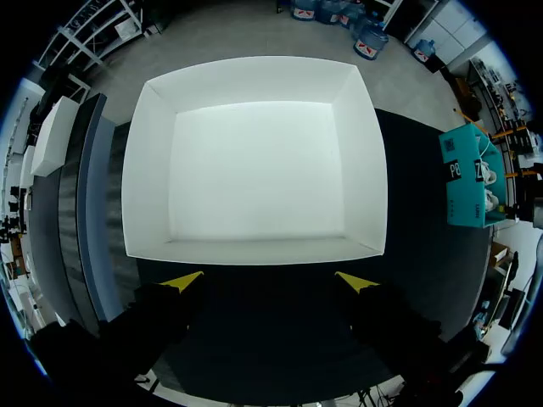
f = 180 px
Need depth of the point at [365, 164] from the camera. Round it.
25 cm.

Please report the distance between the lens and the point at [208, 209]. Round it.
Its depth is about 34 cm.

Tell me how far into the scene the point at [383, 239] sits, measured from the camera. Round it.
Depth: 21 cm.

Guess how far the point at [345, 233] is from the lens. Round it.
The depth is 34 cm.

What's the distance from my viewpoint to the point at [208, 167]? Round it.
Its depth is about 34 cm.

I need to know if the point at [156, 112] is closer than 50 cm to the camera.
Yes.

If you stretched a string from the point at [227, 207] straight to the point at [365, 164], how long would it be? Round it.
My estimate is 26 cm.

